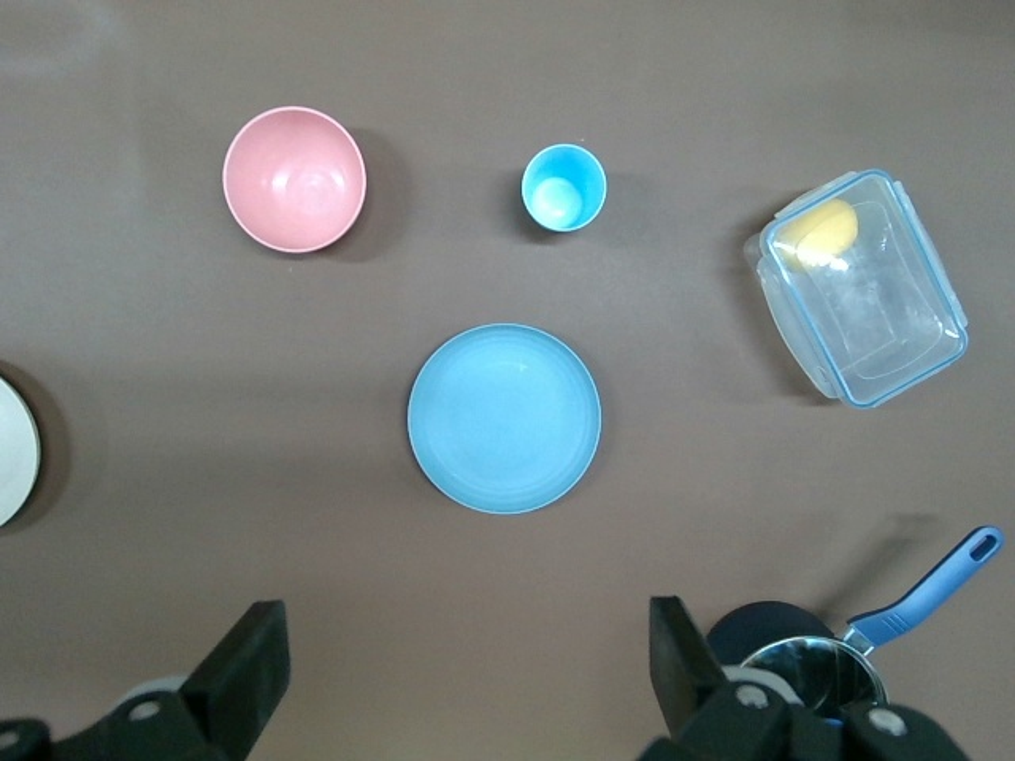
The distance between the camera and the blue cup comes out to 62 centimetres.
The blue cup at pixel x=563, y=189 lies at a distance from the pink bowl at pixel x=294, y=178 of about 27 centimetres.
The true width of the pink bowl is 13 centimetres.
